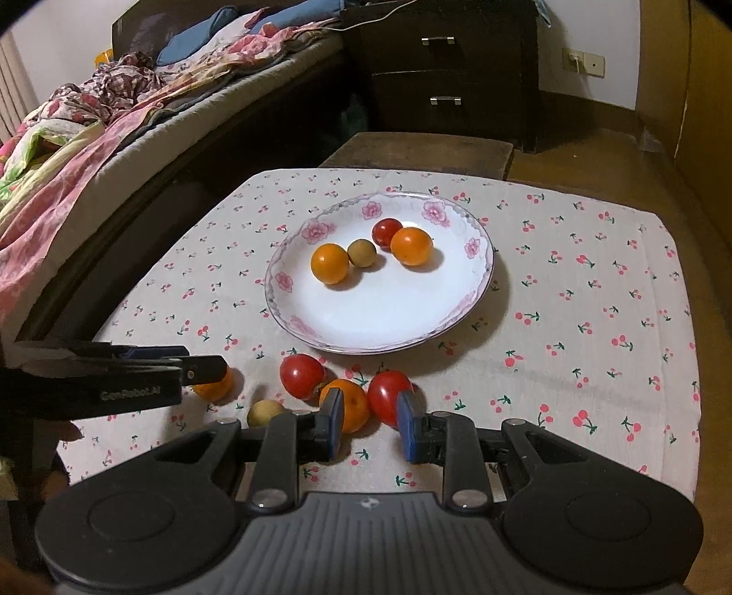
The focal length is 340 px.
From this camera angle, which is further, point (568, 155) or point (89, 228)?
point (568, 155)

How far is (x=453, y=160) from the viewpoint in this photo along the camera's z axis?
436 mm

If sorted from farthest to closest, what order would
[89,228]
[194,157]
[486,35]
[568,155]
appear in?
[568,155]
[486,35]
[194,157]
[89,228]

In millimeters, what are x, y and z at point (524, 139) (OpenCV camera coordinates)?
(484, -557, 879)

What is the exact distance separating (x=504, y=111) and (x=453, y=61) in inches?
8.49

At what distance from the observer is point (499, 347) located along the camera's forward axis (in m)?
0.235

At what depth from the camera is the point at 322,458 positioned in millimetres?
97

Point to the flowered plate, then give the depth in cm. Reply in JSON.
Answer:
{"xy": [293, 315], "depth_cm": 26.3}

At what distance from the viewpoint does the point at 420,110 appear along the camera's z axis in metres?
0.926

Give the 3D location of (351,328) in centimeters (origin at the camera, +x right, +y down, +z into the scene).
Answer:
(-1.4, 0.9, 26.6)

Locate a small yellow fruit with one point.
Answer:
(265, 412)

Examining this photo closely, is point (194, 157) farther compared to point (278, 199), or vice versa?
point (194, 157)

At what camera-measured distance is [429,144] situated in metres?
0.481

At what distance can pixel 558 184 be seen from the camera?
0.800 meters

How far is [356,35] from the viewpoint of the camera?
76.5 cm

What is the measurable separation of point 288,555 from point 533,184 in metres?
0.995

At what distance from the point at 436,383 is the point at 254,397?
0.138 metres

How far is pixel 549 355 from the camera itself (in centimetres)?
22.1

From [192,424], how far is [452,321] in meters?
0.218
